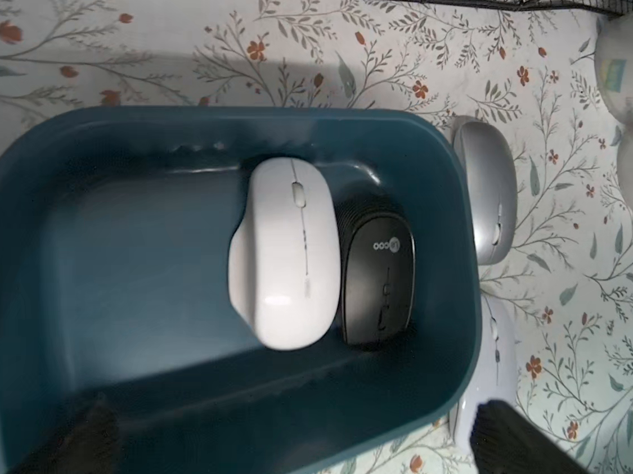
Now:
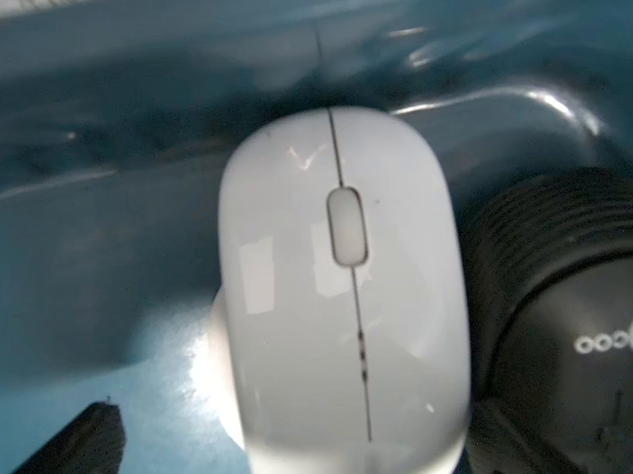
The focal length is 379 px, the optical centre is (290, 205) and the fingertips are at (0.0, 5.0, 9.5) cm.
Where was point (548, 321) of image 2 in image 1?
[364, 236]
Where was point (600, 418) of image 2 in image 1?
[383, 278]
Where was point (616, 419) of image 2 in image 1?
[388, 280]
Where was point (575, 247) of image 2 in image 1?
[372, 212]
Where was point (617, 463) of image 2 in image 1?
[393, 307]
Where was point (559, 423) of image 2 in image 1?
[370, 275]
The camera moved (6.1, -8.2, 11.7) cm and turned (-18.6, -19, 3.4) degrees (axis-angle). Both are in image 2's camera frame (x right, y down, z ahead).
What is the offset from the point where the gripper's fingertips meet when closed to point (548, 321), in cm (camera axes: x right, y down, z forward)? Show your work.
In image 1: (364, 236)
Lens distortion: small
Without the rotation = (364, 236) rotated by (18.6, 19, -3.4) degrees = (513, 96)
Parallax in y = 96 - 321 = -225 px
Pixels from centre = 96 - 205 = -109 px
Depth = (focal length × move down - pixels from centre × move ahead) / parallax = (379 × (-8.2) - (-109) × 11.7) / (-225) = (-3107.8 - (-1275.3)) / (-225) = -1832.5 / (-225) = 8.1 cm
Right of the camera ≈ 5.5 cm
Down from the camera ≈ 2.3 cm
Offset = (right, down, depth) - fingertips = (5.5, 2.3, 8.1) - (0.0, 5.0, 9.5) = (5.5, -2.7, -1.4) cm
Would closing now pinch that exact spot? no
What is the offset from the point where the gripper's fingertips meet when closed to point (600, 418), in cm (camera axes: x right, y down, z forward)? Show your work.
In image 1: (383, 278)
Lens distortion: small
Without the rotation = (383, 278) rotated by (18.6, 19, -3.4) degrees = (535, 144)
Parallax in y = 144 - 418 = -274 px
Pixels from centre = 144 - 205 = -61 px
Depth = (focal length × move down - pixels from centre × move ahead) / parallax = (379 × (-8.2) - (-61) × 11.7) / (-274) = (-3107.8 - (-713.7)) / (-274) = -2394.1 / (-274) = 8.7 cm
Right of the camera ≈ 7.2 cm
Down from the camera ≈ 4.6 cm
Offset = (right, down, depth) - fingertips = (7.2, 4.6, 8.7) - (0.0, 5.0, 9.5) = (7.2, -0.4, -0.8) cm
Would closing now pinch that exact spot? no
